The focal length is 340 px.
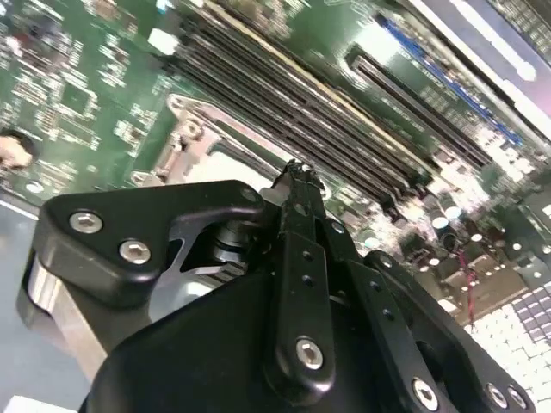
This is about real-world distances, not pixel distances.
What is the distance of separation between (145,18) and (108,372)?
0.494ft

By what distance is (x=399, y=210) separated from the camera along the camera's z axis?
0.188m

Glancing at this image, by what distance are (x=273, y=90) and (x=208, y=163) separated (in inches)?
2.05

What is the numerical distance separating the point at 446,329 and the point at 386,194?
0.363 feet

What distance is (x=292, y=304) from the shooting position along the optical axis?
0.237 ft

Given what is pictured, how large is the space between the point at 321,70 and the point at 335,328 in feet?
0.397

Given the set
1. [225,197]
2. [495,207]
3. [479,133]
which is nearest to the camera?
[225,197]

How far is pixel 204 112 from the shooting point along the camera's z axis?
17.3 centimetres

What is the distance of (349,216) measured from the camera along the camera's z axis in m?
0.208

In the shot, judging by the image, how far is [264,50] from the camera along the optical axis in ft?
0.503

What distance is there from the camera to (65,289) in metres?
0.067

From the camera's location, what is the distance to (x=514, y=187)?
0.626 ft

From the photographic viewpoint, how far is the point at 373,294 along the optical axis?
0.088 m

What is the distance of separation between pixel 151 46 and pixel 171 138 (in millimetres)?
45

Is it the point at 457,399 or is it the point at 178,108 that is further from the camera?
the point at 178,108

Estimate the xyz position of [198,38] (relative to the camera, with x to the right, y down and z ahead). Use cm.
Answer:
(-3.3, -7.4, 15.0)

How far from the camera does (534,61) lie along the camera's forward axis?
0.089m

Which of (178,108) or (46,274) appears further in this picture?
(178,108)

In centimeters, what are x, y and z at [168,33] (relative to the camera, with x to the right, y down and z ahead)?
(-4.3, -7.1, 13.9)

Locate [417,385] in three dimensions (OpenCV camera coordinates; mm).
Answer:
(28, 35, 65)

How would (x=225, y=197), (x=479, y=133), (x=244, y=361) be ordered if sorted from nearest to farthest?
(x=244, y=361) < (x=225, y=197) < (x=479, y=133)

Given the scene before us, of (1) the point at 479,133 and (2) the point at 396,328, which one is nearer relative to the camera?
(2) the point at 396,328

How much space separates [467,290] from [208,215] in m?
0.195
